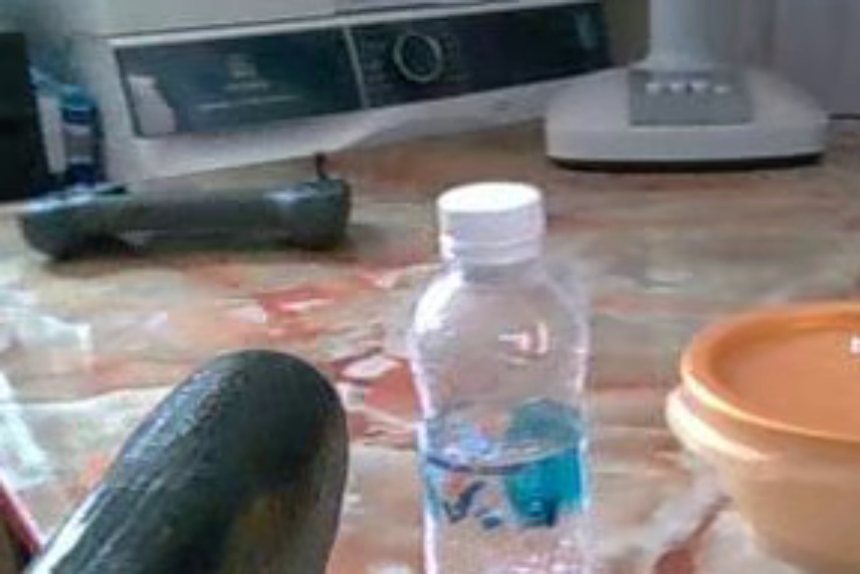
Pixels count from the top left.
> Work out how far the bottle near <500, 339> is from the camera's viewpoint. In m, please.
It's roughly 0.338 m from the lens.
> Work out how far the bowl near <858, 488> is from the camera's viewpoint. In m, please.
It's roughly 0.367 m from the lens.
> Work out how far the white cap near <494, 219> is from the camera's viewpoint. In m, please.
It's roughly 0.332 m from the lens.
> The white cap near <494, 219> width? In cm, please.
Just about 2.9 cm.
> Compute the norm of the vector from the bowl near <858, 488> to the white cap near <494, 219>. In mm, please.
Approximately 137 mm.
